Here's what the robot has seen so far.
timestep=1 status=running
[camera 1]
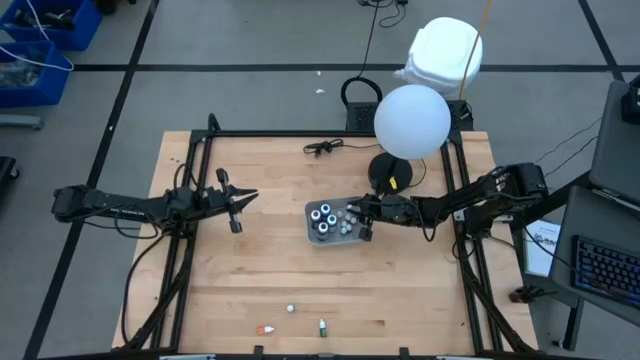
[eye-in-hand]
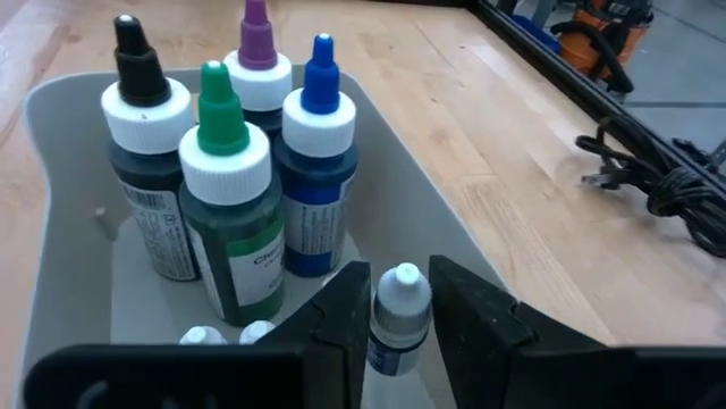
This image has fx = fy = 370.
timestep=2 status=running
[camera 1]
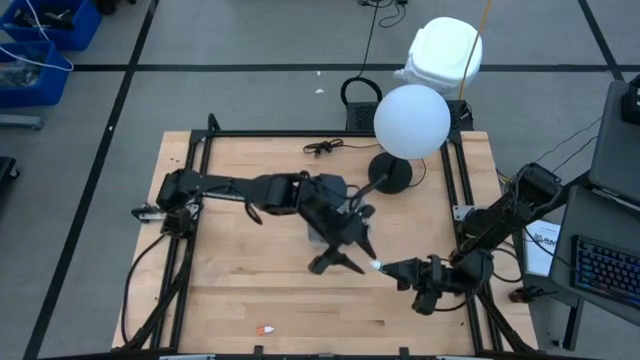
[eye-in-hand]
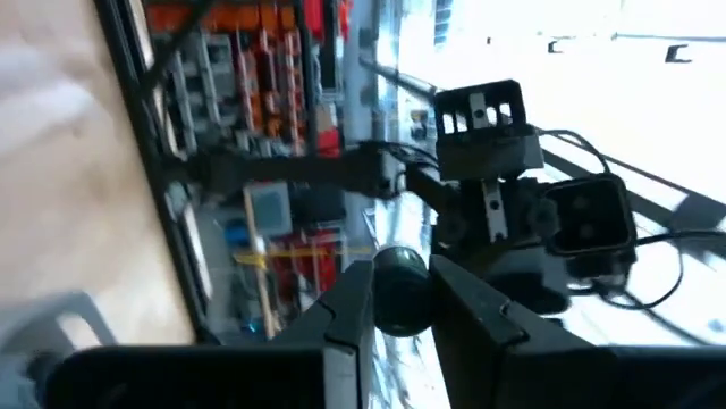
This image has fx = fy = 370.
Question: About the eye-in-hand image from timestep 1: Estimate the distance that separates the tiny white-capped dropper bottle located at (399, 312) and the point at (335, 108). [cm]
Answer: Roughly 7.6 centimetres in a straight line.

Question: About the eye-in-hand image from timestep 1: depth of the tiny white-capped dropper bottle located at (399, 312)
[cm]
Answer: Somewhere near 9.1 centimetres.

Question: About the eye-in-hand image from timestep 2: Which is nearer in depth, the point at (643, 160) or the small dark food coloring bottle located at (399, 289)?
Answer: Pretty sure it's the small dark food coloring bottle located at (399, 289).

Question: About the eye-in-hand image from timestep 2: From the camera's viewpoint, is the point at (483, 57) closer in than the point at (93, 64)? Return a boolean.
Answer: false

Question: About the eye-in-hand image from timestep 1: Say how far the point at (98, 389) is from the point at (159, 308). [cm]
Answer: Around 15.8 centimetres.

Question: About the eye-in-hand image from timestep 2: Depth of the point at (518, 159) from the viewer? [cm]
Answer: About 20.3 centimetres from the camera.

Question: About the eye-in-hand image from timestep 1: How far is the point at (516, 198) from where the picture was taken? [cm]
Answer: It's roughly 27.1 centimetres from the lens.

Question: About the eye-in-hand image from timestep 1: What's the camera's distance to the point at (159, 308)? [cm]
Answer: I'd estimate 17.2 centimetres.

